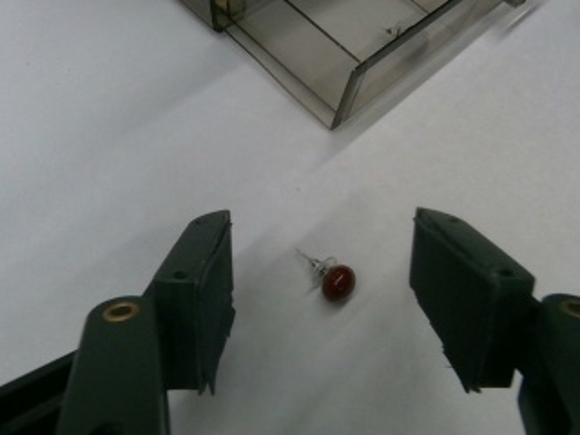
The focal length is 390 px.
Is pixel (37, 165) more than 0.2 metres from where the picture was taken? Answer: No
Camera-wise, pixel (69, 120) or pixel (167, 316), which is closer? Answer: That would be pixel (167, 316).
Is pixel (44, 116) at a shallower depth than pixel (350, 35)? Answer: Yes
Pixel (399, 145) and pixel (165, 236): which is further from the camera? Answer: Pixel (399, 145) is the farther one.
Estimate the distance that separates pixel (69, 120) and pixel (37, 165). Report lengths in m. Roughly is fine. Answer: About 0.02 metres, straight-line.
